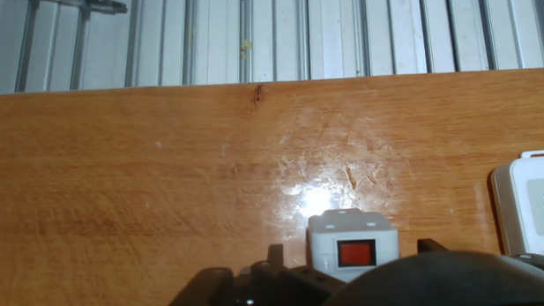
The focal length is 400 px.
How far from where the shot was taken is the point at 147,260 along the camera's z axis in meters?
0.279

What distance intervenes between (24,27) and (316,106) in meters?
0.252

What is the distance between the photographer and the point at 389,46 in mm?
307

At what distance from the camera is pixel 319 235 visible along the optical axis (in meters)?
0.197

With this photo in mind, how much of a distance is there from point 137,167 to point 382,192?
0.583 ft

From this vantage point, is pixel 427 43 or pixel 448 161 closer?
pixel 448 161

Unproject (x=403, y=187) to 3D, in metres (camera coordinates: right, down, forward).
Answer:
(0.092, 0.024, 0.276)

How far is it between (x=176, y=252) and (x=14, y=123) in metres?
0.166

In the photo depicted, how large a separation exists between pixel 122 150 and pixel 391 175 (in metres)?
0.198

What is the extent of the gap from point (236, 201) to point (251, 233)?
0.082ft

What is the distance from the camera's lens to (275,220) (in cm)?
27.8

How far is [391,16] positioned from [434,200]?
0.147 m

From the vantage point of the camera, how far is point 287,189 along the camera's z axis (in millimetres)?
283

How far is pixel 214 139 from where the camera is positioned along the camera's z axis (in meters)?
0.297

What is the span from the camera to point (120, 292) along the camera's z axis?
27.5cm

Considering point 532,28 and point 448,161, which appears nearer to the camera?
point 448,161

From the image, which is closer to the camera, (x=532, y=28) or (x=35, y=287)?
(x=35, y=287)

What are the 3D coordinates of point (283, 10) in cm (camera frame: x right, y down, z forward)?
(0.9, -11.5, 32.4)

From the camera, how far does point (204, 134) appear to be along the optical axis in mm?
299

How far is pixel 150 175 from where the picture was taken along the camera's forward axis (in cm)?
29.5

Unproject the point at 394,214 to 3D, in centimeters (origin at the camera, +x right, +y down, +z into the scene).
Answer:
(8.4, 4.2, 27.2)
